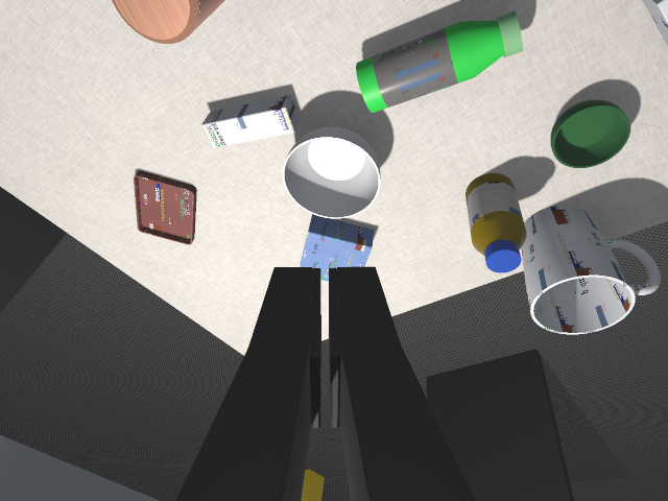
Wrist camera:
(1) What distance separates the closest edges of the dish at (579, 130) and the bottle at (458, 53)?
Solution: roughly 74 millimetres
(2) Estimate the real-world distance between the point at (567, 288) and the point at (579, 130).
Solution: roughly 172 millimetres
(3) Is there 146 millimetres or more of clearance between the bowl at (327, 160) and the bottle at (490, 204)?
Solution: no
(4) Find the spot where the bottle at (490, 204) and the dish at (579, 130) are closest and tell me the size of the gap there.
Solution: roughly 50 millimetres
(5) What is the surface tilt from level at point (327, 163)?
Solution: roughly 0 deg
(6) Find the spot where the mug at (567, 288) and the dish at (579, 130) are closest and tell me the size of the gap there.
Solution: roughly 62 millimetres
